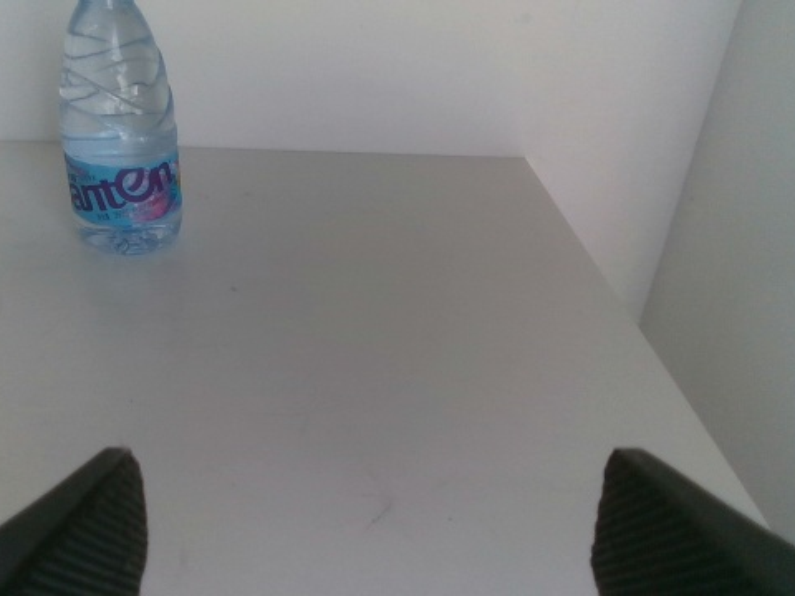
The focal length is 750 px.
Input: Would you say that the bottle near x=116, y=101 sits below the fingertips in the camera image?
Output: no
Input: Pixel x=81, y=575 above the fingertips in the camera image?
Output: no
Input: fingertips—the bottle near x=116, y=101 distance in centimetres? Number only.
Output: 36.1
